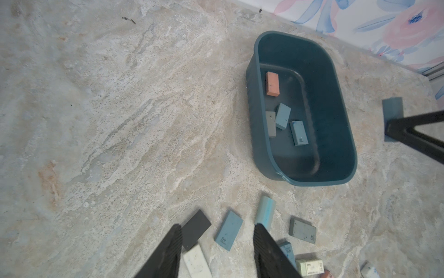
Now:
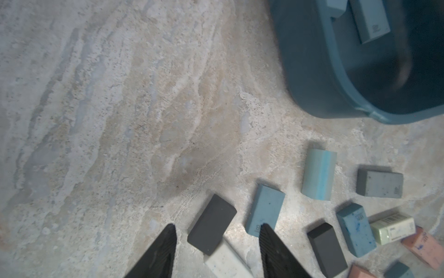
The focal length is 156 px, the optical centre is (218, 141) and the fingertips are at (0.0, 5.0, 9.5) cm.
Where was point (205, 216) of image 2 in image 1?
[190, 222]
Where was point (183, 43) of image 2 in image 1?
[203, 120]
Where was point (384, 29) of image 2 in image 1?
[305, 142]
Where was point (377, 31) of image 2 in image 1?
[301, 141]
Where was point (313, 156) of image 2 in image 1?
[263, 200]
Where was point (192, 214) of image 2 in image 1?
[182, 219]
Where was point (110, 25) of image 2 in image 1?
[169, 102]
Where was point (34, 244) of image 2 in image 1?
[74, 212]
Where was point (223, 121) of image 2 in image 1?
[215, 166]
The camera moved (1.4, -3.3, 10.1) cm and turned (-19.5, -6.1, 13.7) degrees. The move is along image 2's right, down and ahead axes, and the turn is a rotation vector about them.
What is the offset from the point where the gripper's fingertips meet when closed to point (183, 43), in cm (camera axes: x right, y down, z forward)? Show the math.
In image 1: (203, 120)
Lens distortion: small
Without the rotation = (203, 120) rotated by (19.5, 6.1, -13.7) degrees = (207, 65)
Shift in x = 207 - 183 = 24 px
Pixels from centre = 207 - 218 = -11 px
Depth = (focal length * move right - pixels from centre * move ahead) / shift = (156 * 1.4 - (-11) * 10.1) / 24 = (218.4 - (-111.1)) / 24 = 329.5 / 24 = 13.7 cm
Right of the camera ~ -3.1 cm
Down from the camera ~ -8.1 cm
Offset = (right, down, depth) - fingertips = (-3.1, -8.1, 13.7) - (0.0, 5.0, 9.5) = (-3.1, -13.1, 4.2) cm
Between the fingers? no
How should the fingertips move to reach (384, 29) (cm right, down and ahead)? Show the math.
In image 1: (305, 142)
Lens distortion: small
Without the rotation = (305, 142) rotated by (19.5, 6.1, -13.7) degrees = (328, 58)
Shift in x = 328 - 384 = -56 px
Pixels from centre = 328 - 218 = 110 px
Depth = (focal length * move right - pixels from centre * move ahead) / shift = (156 * 1.4 - 110 * 10.1) / (-56) = (218.4 - 1111) / (-56) = -892.6 / (-56) = 15.9 cm
Right of the camera ~ 16.9 cm
Down from the camera ~ -10.7 cm
Offset = (right, down, depth) - fingertips = (16.9, -10.7, 15.9) - (0.0, 5.0, 9.5) = (16.9, -15.7, 6.4) cm
Between the fingers? no
